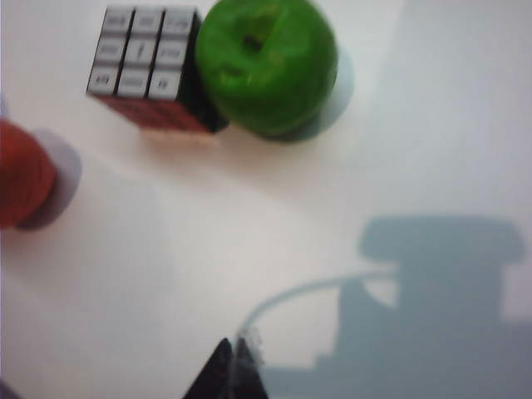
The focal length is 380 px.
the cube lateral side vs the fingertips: left
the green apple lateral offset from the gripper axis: right by 0.4 cm
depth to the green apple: 18.6 cm
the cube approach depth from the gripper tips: 15.1 cm
